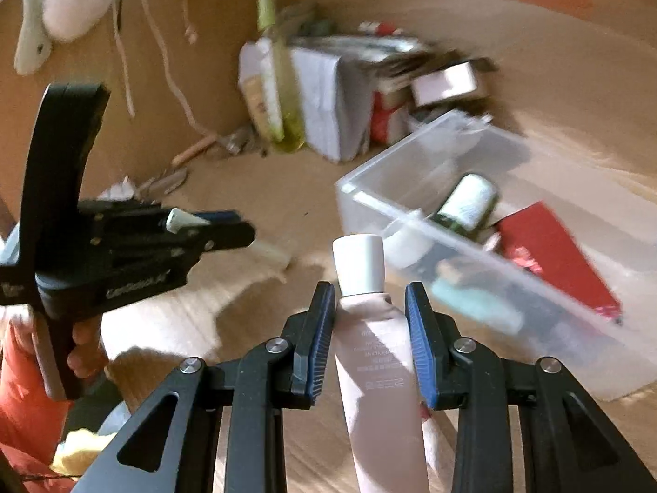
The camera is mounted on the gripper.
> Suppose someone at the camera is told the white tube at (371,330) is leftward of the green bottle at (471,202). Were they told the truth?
yes
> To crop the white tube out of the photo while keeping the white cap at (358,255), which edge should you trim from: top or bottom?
bottom
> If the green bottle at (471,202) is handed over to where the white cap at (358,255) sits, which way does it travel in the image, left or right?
left
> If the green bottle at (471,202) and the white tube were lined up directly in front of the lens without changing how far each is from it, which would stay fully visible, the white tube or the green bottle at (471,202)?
the white tube
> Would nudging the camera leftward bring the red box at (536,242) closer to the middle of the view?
no
